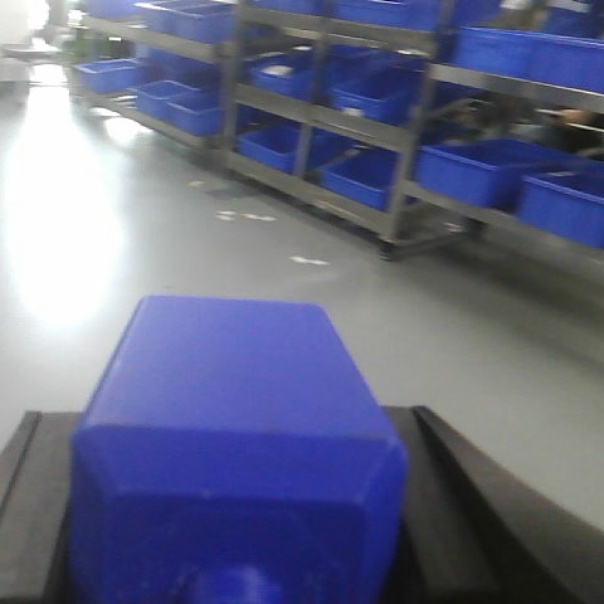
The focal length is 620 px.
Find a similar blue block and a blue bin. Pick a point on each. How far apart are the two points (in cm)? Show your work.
Similar blue block: pixel (239, 456), depth ≈ 7.6 cm
Blue bin: pixel (482, 173), depth ≈ 244.3 cm
Gap in the image plane ≈ 109.4 cm
Depth gap = 244.3 - 7.6 = 236.7 cm
Distance = sqrt(gap in the image plane^2 + depth gap^2) = sqrt(109.4^2 + 236.7^2) = 260.8 cm
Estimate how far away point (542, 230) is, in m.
2.33
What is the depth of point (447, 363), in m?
2.06
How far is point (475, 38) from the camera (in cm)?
238.3
